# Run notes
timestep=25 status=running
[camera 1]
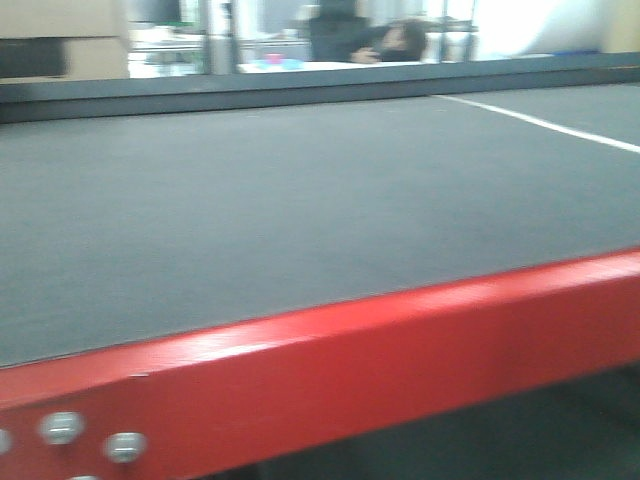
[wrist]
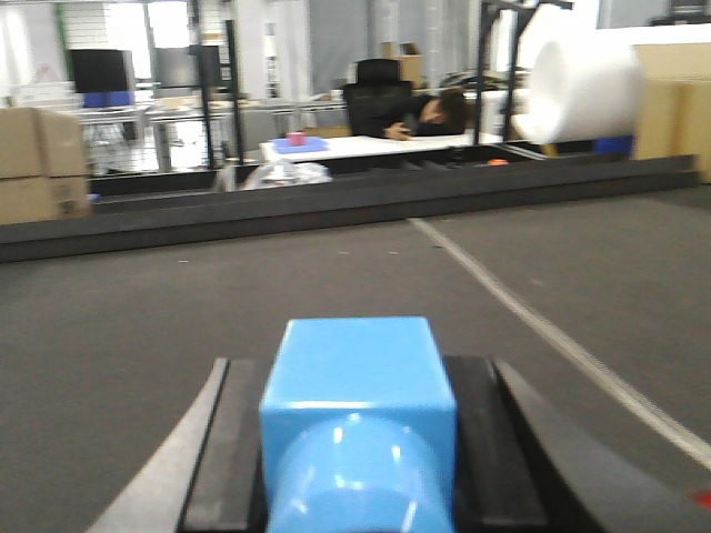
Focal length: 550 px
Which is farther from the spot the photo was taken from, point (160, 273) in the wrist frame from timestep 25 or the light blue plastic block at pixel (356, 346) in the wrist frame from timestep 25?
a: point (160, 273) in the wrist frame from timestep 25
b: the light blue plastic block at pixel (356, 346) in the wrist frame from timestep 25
a: point (160, 273) in the wrist frame from timestep 25
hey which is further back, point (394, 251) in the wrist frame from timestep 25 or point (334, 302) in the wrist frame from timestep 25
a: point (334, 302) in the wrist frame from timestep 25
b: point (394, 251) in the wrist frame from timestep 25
b: point (394, 251) in the wrist frame from timestep 25
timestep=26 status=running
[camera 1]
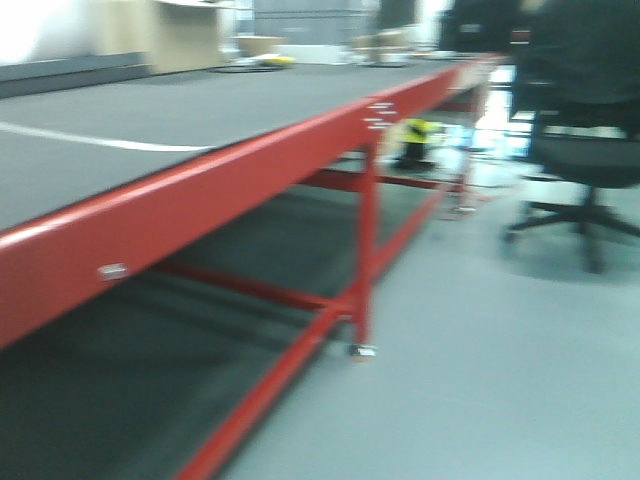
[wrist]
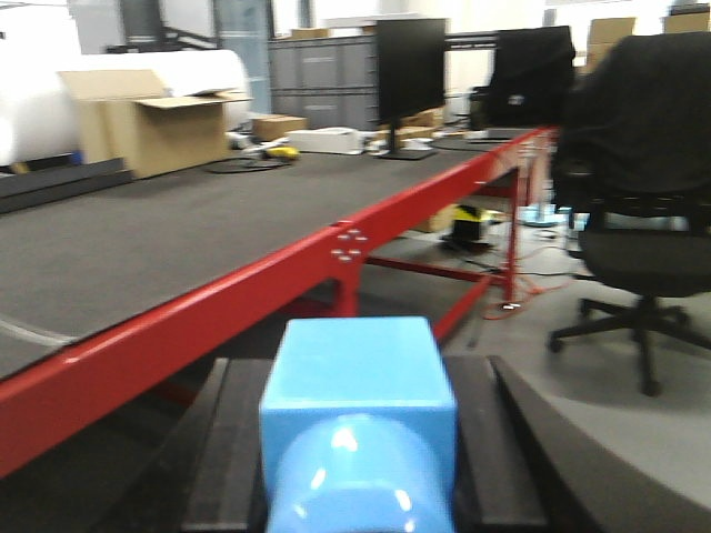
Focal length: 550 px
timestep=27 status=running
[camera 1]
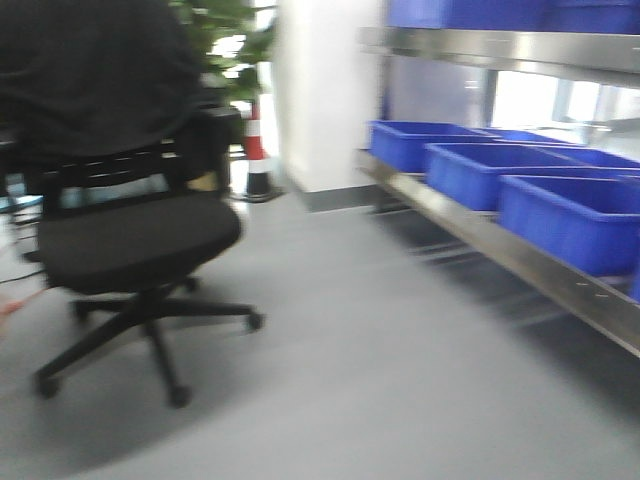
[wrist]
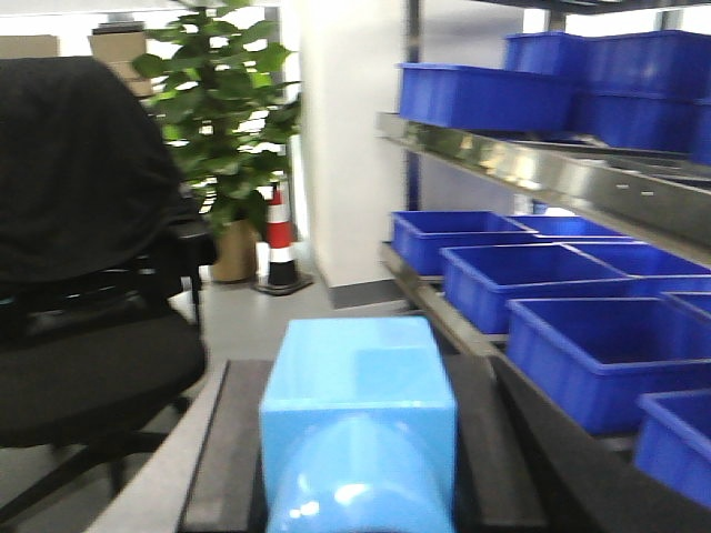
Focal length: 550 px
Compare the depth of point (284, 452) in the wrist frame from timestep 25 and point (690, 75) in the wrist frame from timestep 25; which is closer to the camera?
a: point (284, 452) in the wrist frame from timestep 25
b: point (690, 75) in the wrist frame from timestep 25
a: point (284, 452) in the wrist frame from timestep 25
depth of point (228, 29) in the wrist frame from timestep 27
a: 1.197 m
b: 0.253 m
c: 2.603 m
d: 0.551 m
c: 2.603 m
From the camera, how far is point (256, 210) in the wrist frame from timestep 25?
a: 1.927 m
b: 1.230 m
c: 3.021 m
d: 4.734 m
b: 1.230 m
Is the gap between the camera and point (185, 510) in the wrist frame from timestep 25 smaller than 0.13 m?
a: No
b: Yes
b: Yes
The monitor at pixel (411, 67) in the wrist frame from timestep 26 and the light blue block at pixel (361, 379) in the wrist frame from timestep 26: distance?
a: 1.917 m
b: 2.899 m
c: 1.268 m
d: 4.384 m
a: 1.917 m
